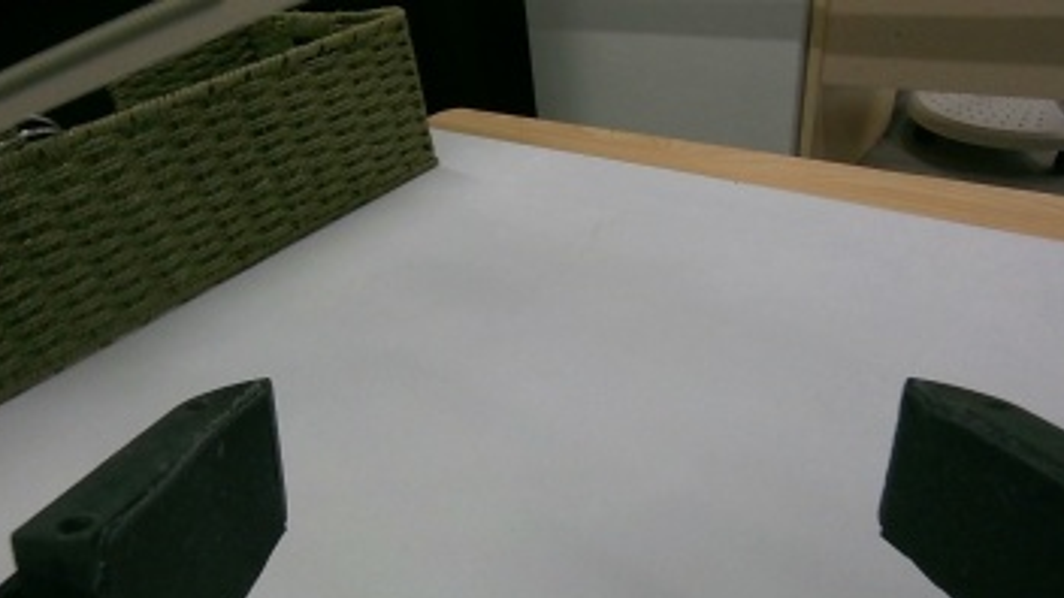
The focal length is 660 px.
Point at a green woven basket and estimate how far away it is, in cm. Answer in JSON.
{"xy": [58, 234], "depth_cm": 37.0}
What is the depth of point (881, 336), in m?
0.301
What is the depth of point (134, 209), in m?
0.395
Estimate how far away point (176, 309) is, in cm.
43.3
